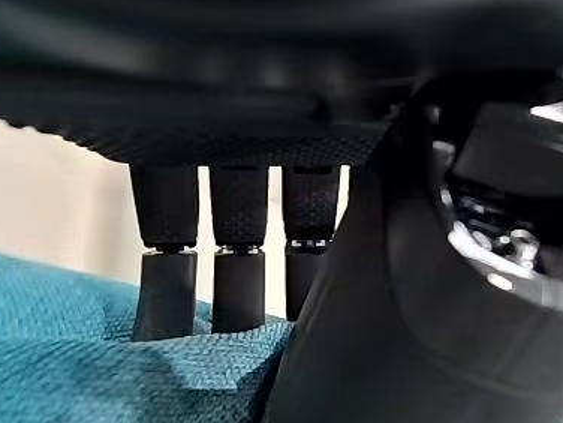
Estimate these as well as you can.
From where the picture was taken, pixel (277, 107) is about 64 mm away.
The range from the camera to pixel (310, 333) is 91 mm.
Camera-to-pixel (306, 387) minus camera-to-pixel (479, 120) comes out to 24 mm.
